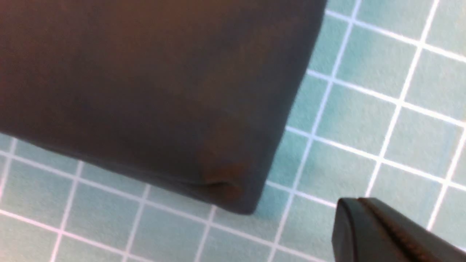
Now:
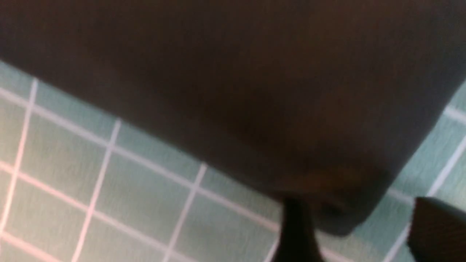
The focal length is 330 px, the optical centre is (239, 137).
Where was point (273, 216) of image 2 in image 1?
[201, 213]
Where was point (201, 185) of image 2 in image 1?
[147, 199]
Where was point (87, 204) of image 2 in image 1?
[58, 227]
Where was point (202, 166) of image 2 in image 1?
[147, 185]
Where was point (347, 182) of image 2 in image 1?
[245, 180]
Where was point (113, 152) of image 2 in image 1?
[78, 182]
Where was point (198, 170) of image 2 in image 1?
[144, 188]
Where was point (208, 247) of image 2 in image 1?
[156, 246]
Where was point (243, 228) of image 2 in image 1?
[181, 226]
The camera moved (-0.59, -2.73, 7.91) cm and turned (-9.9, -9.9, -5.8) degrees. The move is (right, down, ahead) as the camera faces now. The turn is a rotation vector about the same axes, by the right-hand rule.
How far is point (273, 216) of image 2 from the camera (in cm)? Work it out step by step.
Match in image 1: (201, 213)
Lens distortion: small
With the camera's turn undone = (201, 213) rotated by (9.9, 9.9, 5.8) degrees = (254, 153)
Disparity in y = 153 − 216 = -63 px
Pixels from centre = 153 − 137 = 16 px
Depth = (focal length × move down − pixels from centre × move ahead) / disparity = (330 × (-2.73) − 16 × 7.91) / (-63) = (-900.9 − 126.56) / (-63) = -1027.46 / (-63) = 16.3 cm
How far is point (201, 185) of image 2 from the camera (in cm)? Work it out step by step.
Match in image 1: (147, 199)
Lens distortion: small
With the camera's turn undone = (147, 199) rotated by (9.9, 9.9, 5.8) degrees = (204, 134)
Disparity in y = 134 − 185 = -51 px
Pixels from centre = 134 − 137 = -3 px
Depth = (focal length × move down − pixels from centre × move ahead) / disparity = (330 × (-2.73) − (-3) × 7.91) / (-51) = (-900.9 − (-23.73)) / (-51) = -877.17 / (-51) = 17.2 cm
